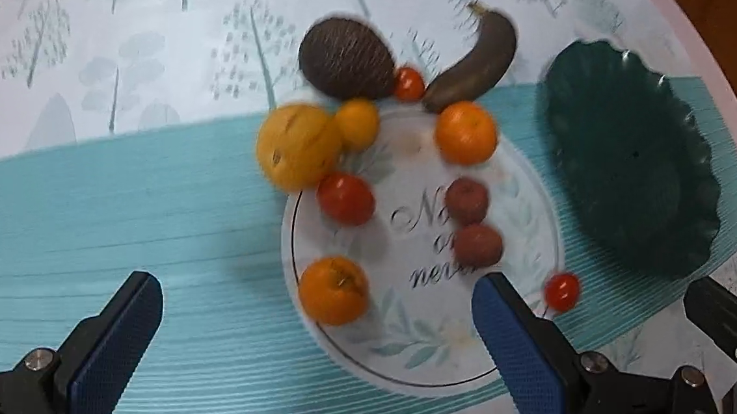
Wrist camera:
* **depth of the avocado at (345, 59):** 9.9 inches
* **the avocado at (345, 59) est. width:** 2.5 inches
